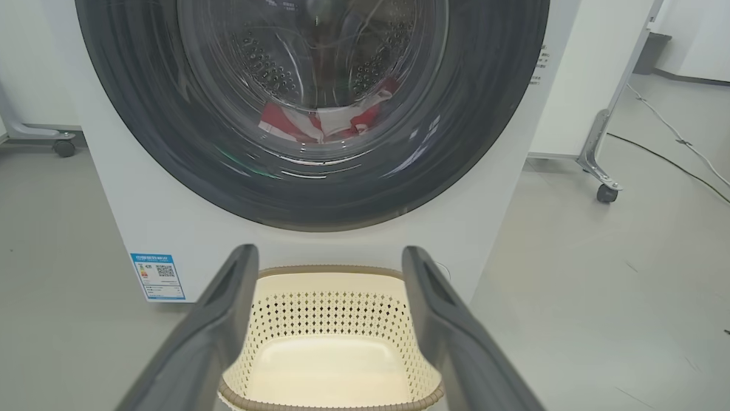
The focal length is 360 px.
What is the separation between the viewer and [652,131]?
180.6 cm

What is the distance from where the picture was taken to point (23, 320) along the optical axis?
0.578 m

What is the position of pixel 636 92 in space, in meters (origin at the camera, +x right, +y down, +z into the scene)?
(1.742, -0.723, 2.427)

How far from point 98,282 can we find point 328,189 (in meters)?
0.554

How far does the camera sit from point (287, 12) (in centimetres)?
45.4

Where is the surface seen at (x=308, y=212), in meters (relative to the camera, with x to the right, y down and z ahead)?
(-0.075, 0.010, 0.479)

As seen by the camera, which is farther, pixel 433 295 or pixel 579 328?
pixel 579 328

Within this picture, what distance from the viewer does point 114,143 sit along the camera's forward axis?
17.59 inches

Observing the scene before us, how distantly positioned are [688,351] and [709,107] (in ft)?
7.822

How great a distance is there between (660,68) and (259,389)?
3.715m

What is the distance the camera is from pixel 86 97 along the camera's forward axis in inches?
16.26

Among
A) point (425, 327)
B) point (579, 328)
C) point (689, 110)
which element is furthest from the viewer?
point (689, 110)

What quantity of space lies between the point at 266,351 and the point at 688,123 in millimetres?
2439

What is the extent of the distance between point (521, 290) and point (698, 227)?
724mm

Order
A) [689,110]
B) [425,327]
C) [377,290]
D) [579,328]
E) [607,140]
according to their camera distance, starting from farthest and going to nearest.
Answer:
1. [689,110]
2. [607,140]
3. [579,328]
4. [377,290]
5. [425,327]

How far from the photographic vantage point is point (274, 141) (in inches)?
19.11

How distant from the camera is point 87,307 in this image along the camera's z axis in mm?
621

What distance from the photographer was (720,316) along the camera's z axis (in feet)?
2.581

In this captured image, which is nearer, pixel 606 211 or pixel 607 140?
pixel 606 211

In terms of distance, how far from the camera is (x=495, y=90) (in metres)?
0.418

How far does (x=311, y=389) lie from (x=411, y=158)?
14.77 inches

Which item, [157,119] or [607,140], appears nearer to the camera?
[157,119]

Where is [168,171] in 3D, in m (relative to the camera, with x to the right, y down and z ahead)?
(-0.247, -0.042, 0.439)
